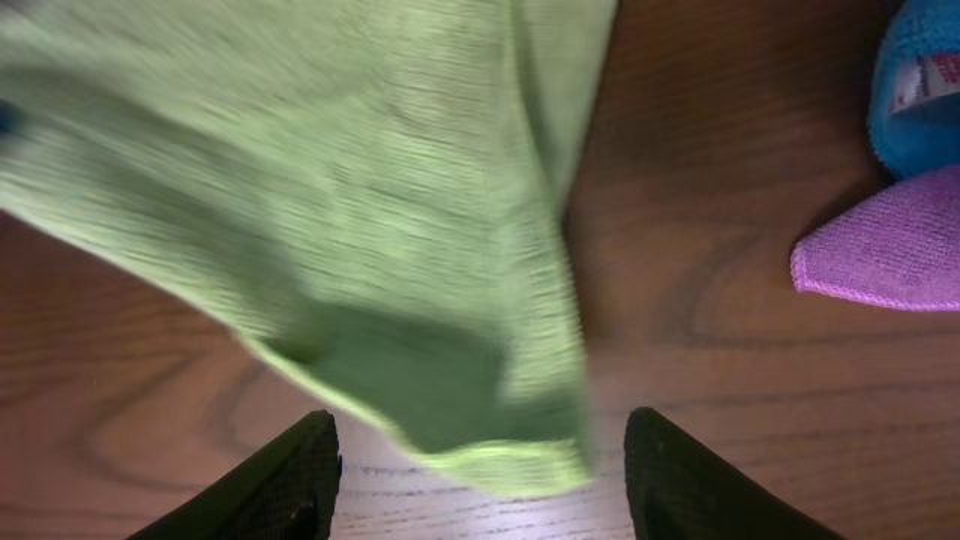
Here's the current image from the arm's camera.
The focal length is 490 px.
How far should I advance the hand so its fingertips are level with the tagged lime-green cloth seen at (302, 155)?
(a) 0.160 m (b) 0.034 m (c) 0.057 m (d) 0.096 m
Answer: a
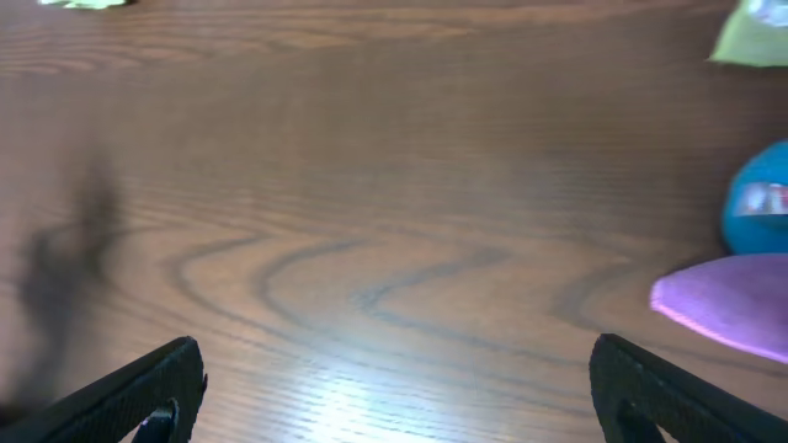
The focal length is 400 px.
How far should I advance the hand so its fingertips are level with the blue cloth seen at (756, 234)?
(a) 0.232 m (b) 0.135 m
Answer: b
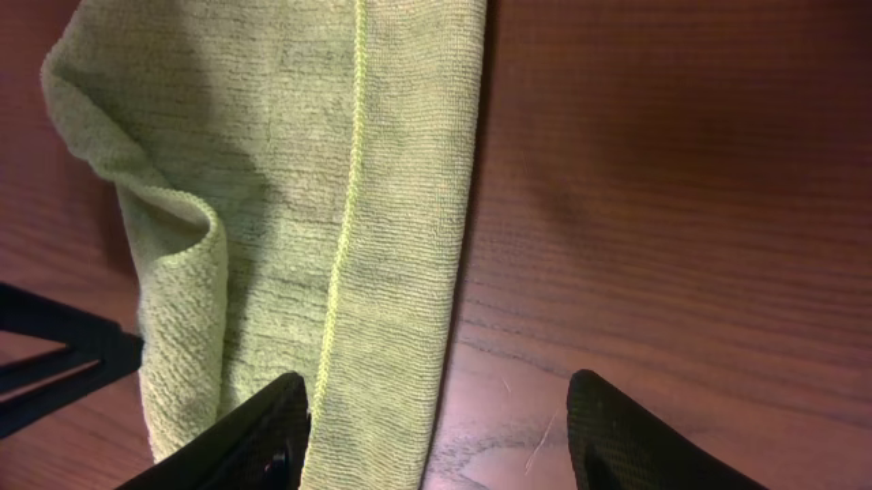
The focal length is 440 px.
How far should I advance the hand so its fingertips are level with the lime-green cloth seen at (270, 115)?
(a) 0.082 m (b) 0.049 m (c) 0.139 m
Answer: c
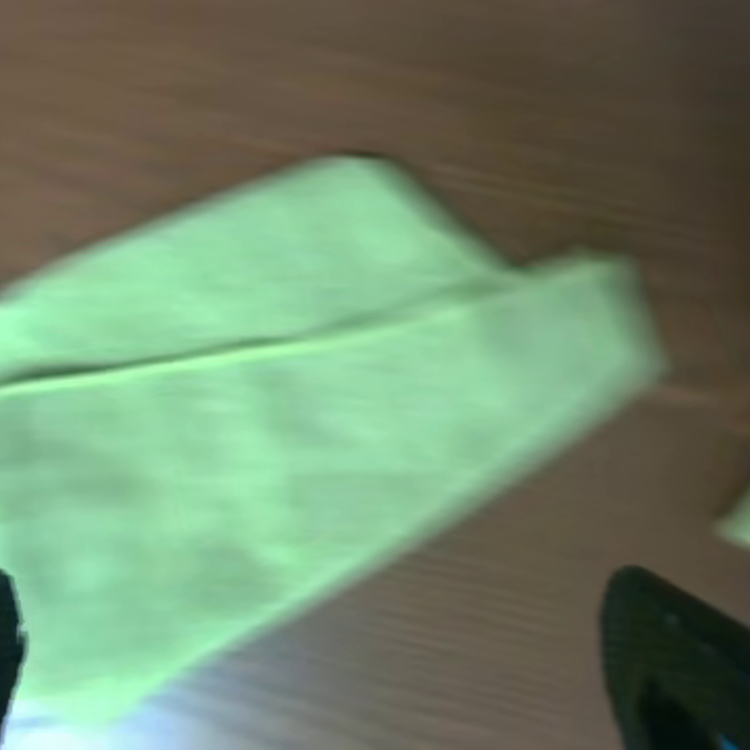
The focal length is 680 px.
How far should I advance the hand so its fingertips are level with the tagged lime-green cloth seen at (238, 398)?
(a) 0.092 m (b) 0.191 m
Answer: b
